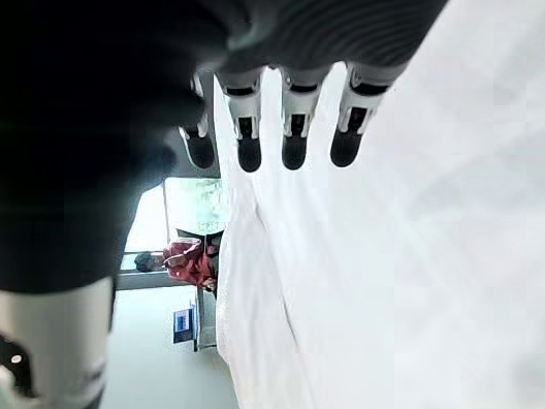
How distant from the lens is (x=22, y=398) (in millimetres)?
67

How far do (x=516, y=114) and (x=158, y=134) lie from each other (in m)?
0.140

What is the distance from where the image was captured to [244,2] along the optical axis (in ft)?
0.203

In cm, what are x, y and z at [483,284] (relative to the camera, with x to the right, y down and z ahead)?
(9.6, 3.7, 15.6)

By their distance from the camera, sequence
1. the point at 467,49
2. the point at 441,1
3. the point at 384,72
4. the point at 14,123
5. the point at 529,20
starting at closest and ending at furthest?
1. the point at 14,123
2. the point at 441,1
3. the point at 384,72
4. the point at 529,20
5. the point at 467,49

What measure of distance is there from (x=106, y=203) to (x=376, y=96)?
0.097 meters

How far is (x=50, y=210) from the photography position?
0.053 meters

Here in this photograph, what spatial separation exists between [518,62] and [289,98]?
0.087 m

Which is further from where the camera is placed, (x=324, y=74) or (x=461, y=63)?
(x=461, y=63)

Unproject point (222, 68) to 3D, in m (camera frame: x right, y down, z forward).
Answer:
(-0.015, -0.040, 0.097)

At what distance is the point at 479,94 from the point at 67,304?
0.171 metres

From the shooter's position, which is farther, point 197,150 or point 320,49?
point 197,150

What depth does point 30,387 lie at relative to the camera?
66mm

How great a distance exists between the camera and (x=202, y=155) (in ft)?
0.565

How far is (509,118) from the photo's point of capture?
0.140 m

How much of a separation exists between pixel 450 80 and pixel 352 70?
9.0 centimetres

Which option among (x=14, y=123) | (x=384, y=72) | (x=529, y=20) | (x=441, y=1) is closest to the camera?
(x=14, y=123)

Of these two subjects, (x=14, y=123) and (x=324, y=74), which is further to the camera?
(x=324, y=74)

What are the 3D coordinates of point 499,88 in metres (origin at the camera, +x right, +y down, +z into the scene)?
(0.090, -0.046, 0.141)

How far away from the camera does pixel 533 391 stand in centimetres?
13.7

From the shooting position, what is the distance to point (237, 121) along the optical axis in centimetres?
16.1

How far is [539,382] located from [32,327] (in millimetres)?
177

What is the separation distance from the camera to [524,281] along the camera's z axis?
0.456 ft
